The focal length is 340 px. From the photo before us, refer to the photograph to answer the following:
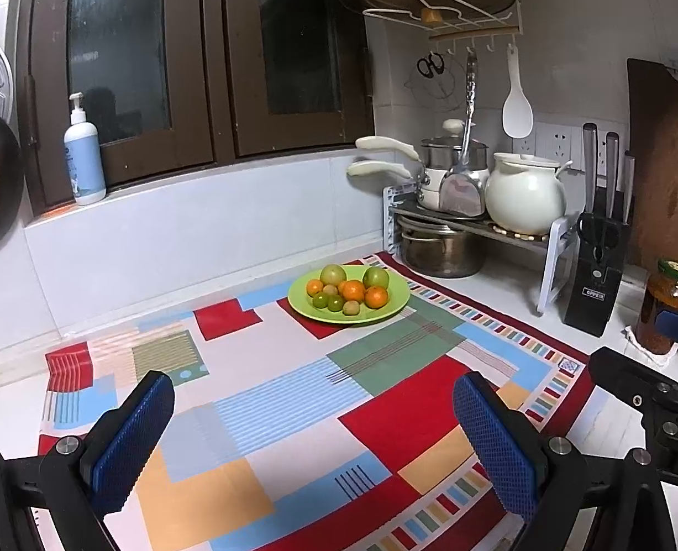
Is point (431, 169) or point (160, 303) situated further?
point (431, 169)

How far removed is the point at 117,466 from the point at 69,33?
693 millimetres

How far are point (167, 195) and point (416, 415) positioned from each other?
19.56 inches

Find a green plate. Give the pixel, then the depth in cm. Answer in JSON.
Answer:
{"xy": [389, 310], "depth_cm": 55.9}

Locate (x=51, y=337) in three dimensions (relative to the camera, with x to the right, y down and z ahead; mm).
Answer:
(-501, 110, 429)

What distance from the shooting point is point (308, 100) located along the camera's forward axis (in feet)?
2.206

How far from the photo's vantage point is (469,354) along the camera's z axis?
0.460 metres

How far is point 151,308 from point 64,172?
0.296 metres

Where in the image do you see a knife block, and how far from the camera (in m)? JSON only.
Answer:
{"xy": [597, 283], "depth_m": 0.443}

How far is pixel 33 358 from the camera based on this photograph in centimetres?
39.9

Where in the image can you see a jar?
(666, 305)

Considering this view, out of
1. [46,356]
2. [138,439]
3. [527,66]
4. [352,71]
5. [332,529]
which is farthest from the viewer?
[352,71]

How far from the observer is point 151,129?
1.665 ft

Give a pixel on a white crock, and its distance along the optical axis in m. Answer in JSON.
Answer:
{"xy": [525, 195], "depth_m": 0.489}

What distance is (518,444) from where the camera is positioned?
6.8 cm

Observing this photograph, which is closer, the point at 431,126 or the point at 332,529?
the point at 332,529

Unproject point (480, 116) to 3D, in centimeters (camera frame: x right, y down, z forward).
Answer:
(34.4, -37.7, 69.9)

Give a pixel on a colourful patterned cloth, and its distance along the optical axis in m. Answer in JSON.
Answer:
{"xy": [295, 433], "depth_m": 0.351}

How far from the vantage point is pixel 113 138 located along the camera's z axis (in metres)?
0.470

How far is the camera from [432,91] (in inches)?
26.75

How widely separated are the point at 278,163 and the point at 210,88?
0.672 feet

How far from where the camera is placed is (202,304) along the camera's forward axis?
0.582m
